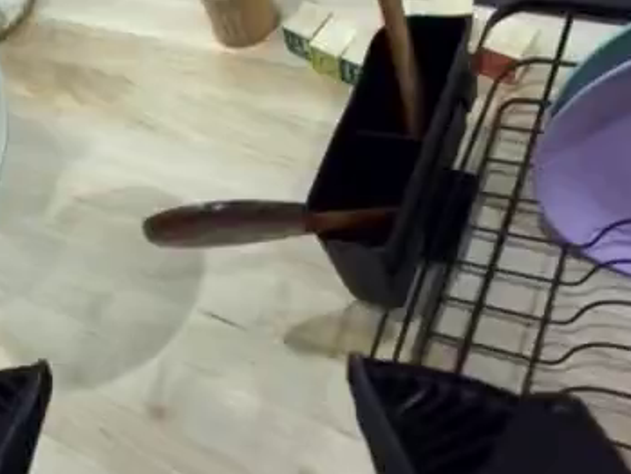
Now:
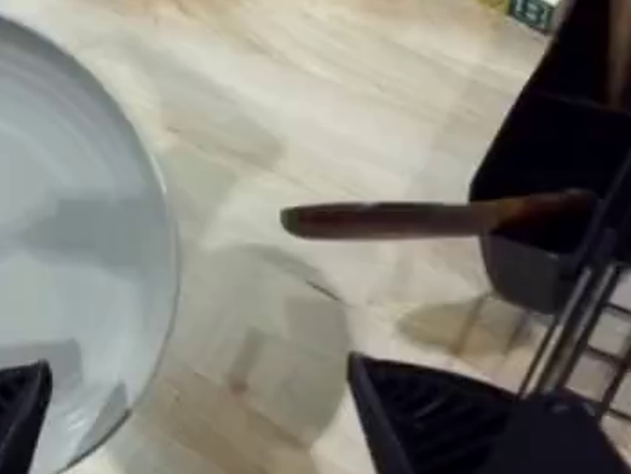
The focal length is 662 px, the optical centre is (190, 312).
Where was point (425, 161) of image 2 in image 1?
hidden
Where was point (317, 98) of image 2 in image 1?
[198, 160]
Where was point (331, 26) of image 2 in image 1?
[204, 102]
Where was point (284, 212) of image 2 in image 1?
[146, 223]
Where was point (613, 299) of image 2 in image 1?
[450, 293]
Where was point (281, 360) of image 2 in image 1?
[190, 382]
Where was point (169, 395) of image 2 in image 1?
[95, 426]
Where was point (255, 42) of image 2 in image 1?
[143, 120]
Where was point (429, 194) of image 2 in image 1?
hidden
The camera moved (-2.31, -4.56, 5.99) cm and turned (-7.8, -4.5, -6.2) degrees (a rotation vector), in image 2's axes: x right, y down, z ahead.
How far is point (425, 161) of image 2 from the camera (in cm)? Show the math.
Match in image 1: hidden, so can't triangulate
Depth by eye ≈ 43.8 cm
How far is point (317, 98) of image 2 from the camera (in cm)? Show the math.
Match in image 1: (198, 160)
Lens distortion: small
With the camera's turn undone = (198, 160) rotated by (7.8, 4.5, 6.2) degrees = (274, 65)
Disparity in x = 274 − 317 = -43 px
Pixels from centre = 274 − 190 = 84 px
Depth = (focal length × move right − pixels from centre × move ahead) ÷ disparity = (662 × (-2.31) − 84 × 5.99) ÷ (-43) = (-1529.22 − 503.16) ÷ (-43) = -2032.38 ÷ (-43) = 47.3 cm
